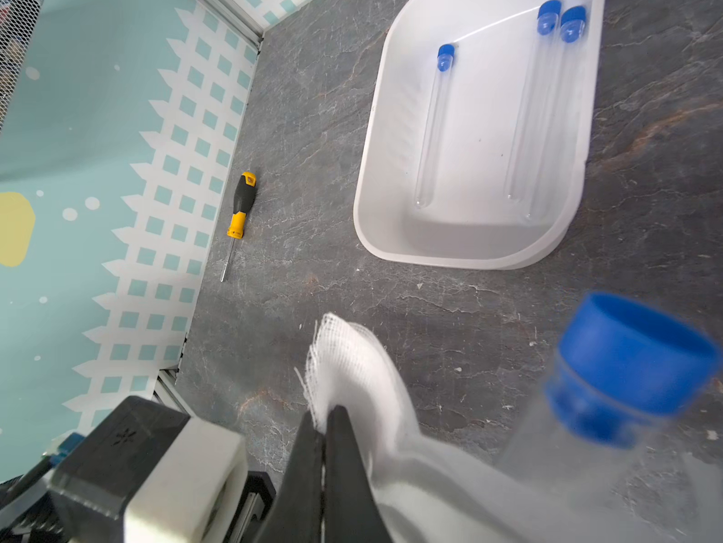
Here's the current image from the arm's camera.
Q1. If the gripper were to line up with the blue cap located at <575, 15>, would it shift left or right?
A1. Right.

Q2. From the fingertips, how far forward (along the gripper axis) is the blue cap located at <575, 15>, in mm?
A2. 237 mm.

